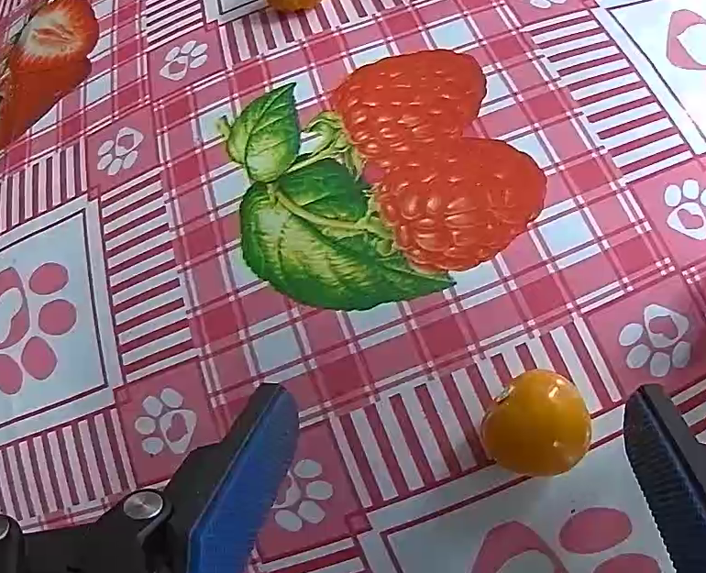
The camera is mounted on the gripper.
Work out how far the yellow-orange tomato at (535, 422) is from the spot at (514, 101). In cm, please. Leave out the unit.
10
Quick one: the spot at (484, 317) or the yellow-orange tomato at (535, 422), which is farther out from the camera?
spot at (484, 317)
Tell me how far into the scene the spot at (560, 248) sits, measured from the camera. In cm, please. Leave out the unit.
14
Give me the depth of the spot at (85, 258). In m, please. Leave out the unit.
0.17
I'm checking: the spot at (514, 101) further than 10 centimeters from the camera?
yep
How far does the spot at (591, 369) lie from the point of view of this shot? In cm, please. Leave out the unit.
13
